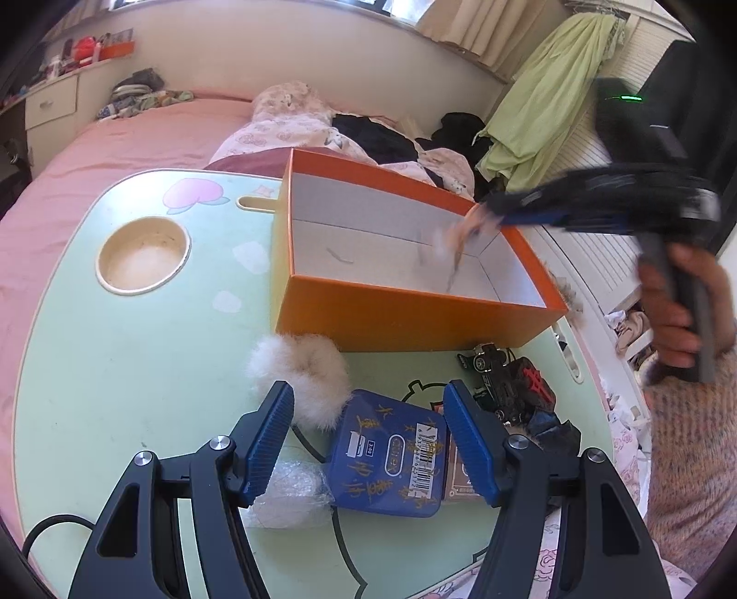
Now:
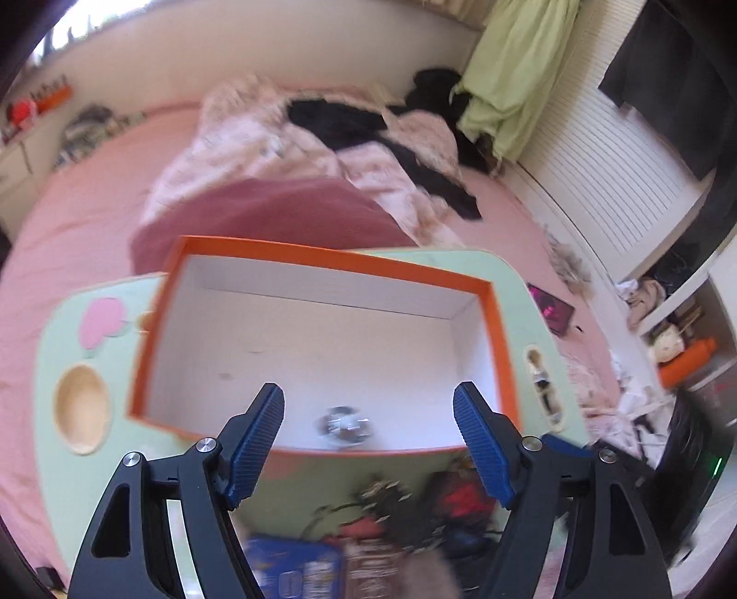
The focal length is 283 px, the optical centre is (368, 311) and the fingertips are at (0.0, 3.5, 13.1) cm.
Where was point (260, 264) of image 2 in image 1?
[354, 191]
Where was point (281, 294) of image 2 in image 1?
[355, 226]
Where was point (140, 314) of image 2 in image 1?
[242, 196]
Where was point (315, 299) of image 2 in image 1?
[384, 232]
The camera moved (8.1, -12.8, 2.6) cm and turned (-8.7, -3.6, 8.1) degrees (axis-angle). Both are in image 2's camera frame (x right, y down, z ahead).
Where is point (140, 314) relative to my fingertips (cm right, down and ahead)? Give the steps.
Match in image 1: (242, 196)
Lens distortion: too large to triangulate
Estimated depth ≈ 18.6 cm
Right of the camera ≈ -19.8 cm
Down from the camera ≈ 0.3 cm
Offset = (right, down, depth) − fingertips = (-19.8, 0.3, 18.6) − (0.0, 3.5, 13.1) = (-19.8, -3.2, 5.5) cm
Between the fingers? no
